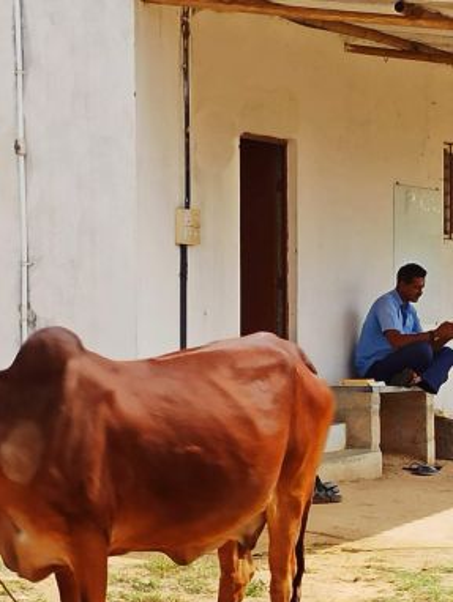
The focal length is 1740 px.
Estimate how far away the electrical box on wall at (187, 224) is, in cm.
1154.7
